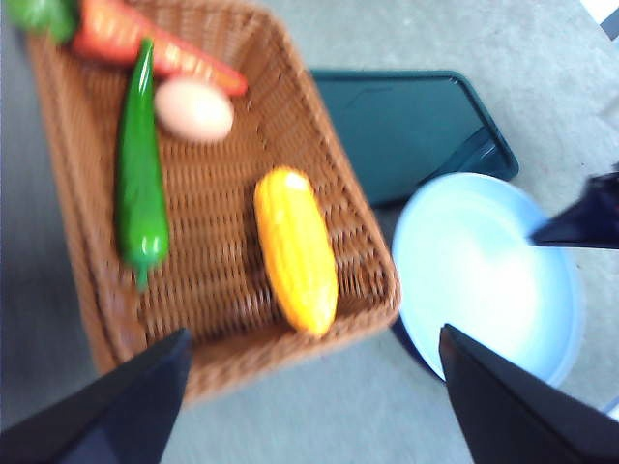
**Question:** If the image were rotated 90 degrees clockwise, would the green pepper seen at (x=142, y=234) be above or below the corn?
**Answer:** Above.

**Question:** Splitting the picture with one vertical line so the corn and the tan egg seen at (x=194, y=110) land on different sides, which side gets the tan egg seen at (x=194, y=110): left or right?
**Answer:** Left.

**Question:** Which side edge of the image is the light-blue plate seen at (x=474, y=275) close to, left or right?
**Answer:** Right.

